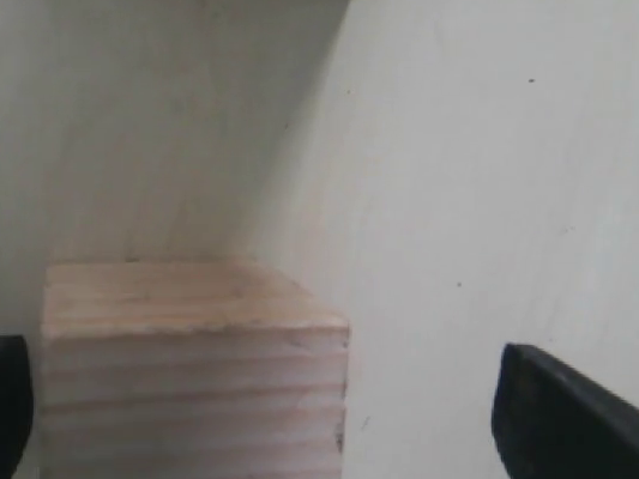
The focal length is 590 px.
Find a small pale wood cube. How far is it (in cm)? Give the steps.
Position in the image: (197, 375)
Opposite edges: (43, 401), (343, 401)
Size in the image = 343 − 43 = 300 px
Actual size ≈ 4.8 cm
Depth = focal length × actual size / size in the image = 590 × 4.8 / 300 = 9.4 cm
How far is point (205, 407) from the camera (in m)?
0.093
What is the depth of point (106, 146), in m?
0.129
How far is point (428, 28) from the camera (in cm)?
15.2
